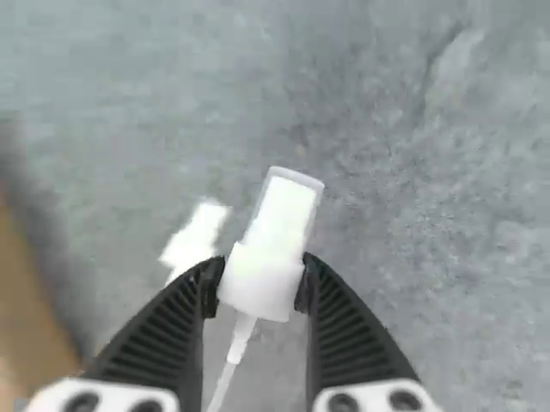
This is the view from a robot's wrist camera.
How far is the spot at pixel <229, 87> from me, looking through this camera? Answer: Roughly 22.4 cm
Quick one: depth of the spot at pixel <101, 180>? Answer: Roughly 22.6 cm
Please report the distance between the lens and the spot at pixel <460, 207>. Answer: Roughly 21.4 cm
